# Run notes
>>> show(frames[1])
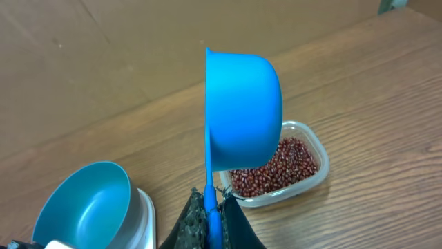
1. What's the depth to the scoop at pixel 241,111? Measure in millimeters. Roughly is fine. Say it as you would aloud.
One hundred eleven millimetres.
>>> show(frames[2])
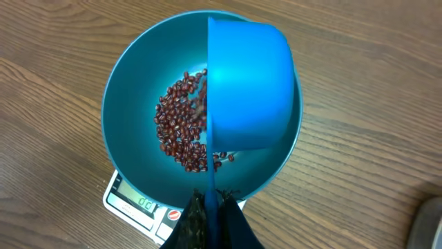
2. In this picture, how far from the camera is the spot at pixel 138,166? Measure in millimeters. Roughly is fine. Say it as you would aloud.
Two hundred one millimetres.
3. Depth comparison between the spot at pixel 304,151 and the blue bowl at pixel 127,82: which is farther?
The spot at pixel 304,151.
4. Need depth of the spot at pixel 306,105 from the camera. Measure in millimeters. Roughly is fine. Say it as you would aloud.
Two hundred seventy millimetres.
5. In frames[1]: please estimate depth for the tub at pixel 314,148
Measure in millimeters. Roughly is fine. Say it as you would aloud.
Three hundred forty-seven millimetres.
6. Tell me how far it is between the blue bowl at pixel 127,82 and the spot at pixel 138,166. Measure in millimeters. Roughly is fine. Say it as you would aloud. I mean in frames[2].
Eighty millimetres.
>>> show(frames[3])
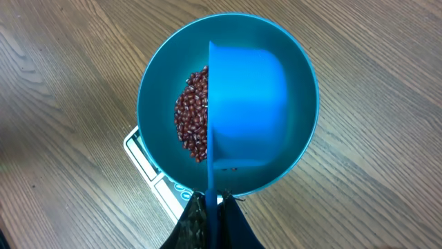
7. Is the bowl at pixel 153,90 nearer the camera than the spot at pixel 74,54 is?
Yes.
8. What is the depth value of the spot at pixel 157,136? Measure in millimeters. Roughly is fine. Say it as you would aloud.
Two hundred thirty-five millimetres.
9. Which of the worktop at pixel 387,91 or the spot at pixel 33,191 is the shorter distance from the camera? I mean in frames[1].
The worktop at pixel 387,91.
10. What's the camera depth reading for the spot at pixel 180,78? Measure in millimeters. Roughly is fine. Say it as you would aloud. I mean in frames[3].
Two hundred sixty-three millimetres.
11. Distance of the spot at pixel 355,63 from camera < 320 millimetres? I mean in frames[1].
No.
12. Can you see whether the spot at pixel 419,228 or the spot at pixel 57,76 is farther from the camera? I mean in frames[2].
The spot at pixel 57,76.
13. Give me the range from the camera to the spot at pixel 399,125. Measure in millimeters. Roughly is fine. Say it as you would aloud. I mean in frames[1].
Three hundred ninety-five millimetres.
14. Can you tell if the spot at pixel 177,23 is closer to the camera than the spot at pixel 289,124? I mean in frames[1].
No.
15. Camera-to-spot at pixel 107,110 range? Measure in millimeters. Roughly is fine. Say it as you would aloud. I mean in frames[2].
One hundred ninety-six millimetres.
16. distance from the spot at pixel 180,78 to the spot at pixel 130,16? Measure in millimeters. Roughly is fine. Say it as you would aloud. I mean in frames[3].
One hundred eighty-two millimetres.
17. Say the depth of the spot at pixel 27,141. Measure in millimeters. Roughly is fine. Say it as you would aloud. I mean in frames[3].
Three hundred seventy-nine millimetres.
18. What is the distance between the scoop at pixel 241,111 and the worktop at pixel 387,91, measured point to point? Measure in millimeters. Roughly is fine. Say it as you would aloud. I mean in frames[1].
Four hundred seventy-one millimetres.
